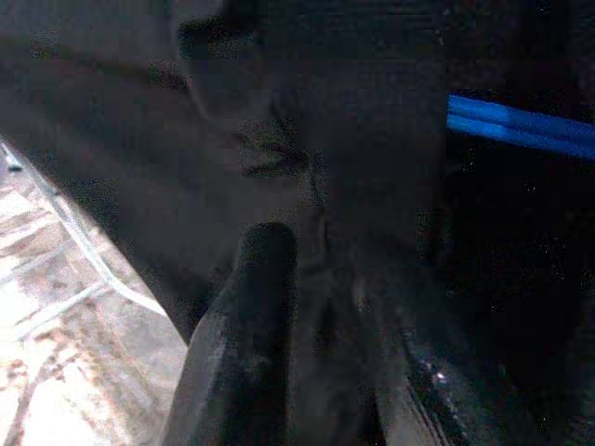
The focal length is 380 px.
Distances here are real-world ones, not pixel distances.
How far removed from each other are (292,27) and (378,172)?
0.04 m

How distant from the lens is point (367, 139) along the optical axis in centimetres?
8.7

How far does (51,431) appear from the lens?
0.79 m

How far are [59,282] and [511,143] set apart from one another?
1.27 m

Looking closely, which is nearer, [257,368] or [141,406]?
[257,368]

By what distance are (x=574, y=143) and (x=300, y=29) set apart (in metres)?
0.07

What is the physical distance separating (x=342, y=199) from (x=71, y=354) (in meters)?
1.05

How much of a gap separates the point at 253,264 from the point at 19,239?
1.48 m

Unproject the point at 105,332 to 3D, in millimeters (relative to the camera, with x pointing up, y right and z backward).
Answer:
(-281, -499, -963)

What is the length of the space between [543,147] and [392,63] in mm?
43

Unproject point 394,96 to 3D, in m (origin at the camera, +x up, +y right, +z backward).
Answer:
(0.027, 0.020, -0.081)

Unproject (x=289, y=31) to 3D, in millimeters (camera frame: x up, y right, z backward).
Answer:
(40, -2, -80)

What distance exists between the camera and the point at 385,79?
7.9cm

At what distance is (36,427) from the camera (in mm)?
799

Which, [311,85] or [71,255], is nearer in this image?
[311,85]

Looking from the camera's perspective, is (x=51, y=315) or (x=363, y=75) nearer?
(x=363, y=75)

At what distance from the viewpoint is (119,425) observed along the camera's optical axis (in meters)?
0.79

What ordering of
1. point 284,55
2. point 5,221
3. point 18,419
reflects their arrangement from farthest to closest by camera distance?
point 5,221 > point 18,419 > point 284,55

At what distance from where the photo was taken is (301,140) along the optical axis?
95 mm

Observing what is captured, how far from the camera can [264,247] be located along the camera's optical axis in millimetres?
80

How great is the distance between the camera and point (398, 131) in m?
0.09

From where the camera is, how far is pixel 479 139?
0.09 meters

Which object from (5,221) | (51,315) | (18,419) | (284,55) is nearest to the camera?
(284,55)
